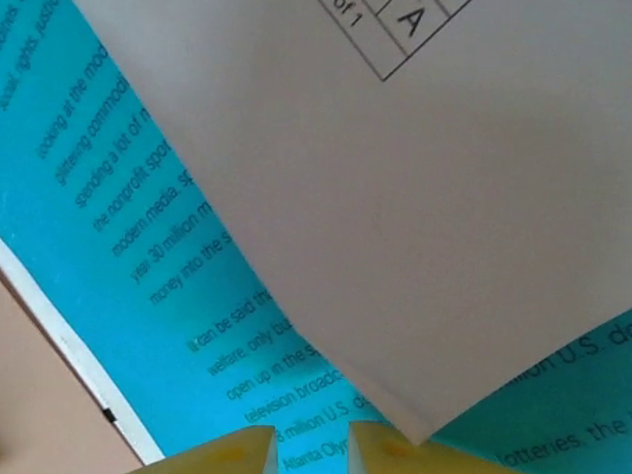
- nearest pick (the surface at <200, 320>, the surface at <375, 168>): The surface at <375, 168>.
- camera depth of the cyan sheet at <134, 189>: 101 mm.
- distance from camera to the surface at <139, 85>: 92 mm.
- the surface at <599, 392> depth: 78 mm.
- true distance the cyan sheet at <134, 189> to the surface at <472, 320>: 64 mm.
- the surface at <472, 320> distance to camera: 81 mm.
